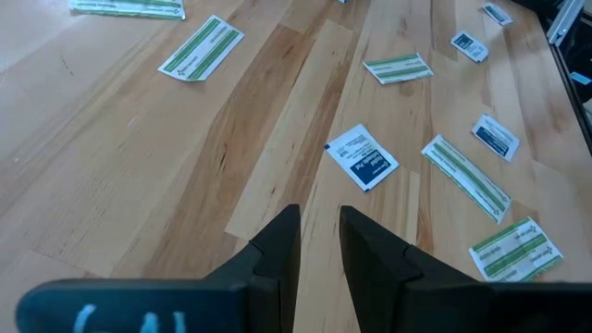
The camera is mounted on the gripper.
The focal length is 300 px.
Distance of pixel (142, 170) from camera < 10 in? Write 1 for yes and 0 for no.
1

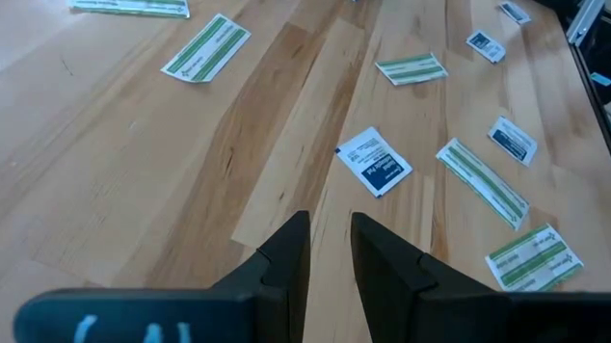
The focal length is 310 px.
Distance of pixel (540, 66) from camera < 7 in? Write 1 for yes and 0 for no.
0

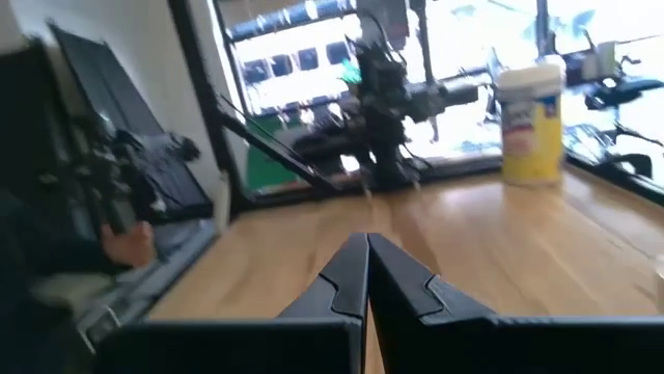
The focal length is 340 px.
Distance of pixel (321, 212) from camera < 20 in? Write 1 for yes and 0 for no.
0

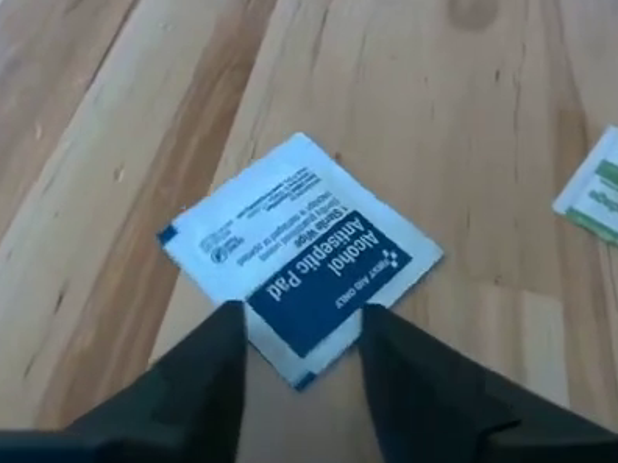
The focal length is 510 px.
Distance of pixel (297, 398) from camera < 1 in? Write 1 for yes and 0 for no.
0

